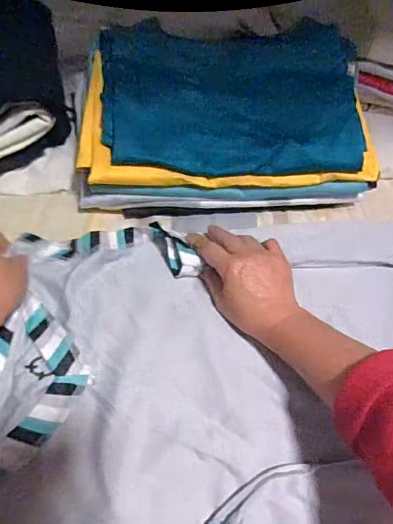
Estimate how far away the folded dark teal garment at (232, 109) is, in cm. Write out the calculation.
Endpoints: (101, 101), (356, 99)
True size ≈ 32.4 cm
Size in pixels = √((356 - 101)² + (101 - 99)²) = 255 px
Focal length ≈ 440 px
Depth = focal length × true size / size in pixels = 440 × 32.4 / 255 = 55.9 cm
